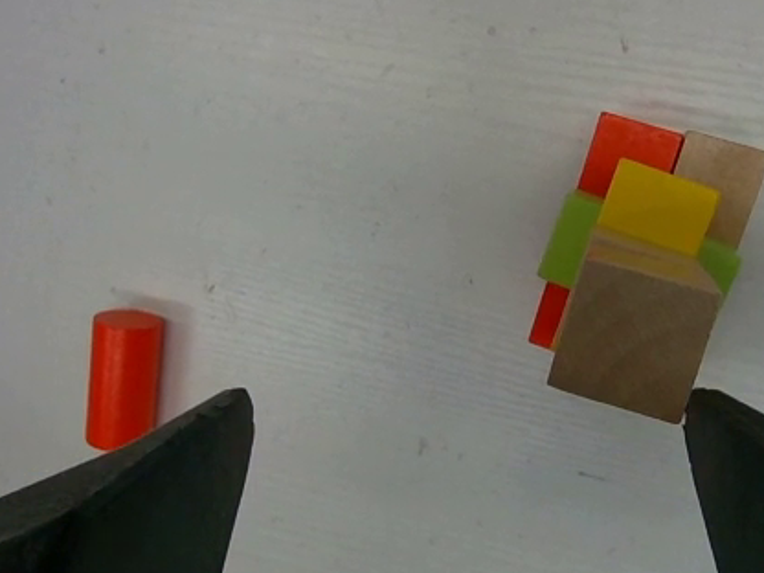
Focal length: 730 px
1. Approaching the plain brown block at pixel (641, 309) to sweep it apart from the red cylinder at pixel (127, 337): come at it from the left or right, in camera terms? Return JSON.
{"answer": "left"}
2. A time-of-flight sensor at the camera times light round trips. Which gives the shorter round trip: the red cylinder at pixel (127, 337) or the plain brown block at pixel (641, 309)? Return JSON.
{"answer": "the plain brown block"}
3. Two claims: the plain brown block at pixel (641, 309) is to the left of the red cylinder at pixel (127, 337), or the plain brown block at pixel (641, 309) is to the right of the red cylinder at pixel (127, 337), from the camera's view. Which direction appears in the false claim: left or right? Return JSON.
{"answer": "left"}
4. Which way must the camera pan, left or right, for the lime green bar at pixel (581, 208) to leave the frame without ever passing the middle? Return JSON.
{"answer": "left"}
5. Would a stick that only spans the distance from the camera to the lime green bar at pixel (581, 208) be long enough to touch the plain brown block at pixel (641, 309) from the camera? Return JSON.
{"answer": "yes"}
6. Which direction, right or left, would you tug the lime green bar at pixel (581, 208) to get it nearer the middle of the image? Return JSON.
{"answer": "left"}
